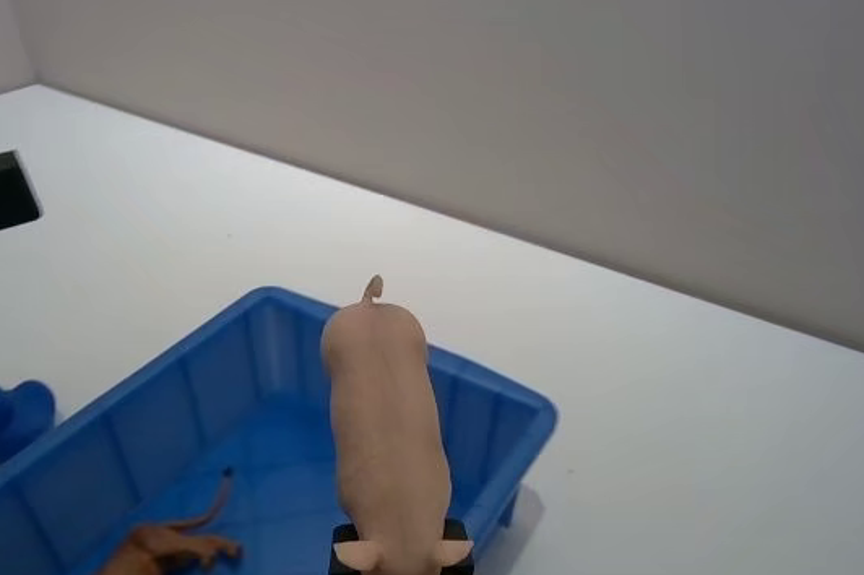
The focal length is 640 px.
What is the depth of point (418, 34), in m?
0.500
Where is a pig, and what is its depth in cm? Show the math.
Location: (392, 465)
Edges: (336, 475), (444, 451)
Apparent size = sqrt((444 - 336)^2 + (475 - 451)^2) = 111 px
True size ≈ 2.9 cm
Distance from the camera = focal length * true size / apparent size = 640 * 2.9 / 111 = 16.7 cm
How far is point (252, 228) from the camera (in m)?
0.538
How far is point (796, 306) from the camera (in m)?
0.471
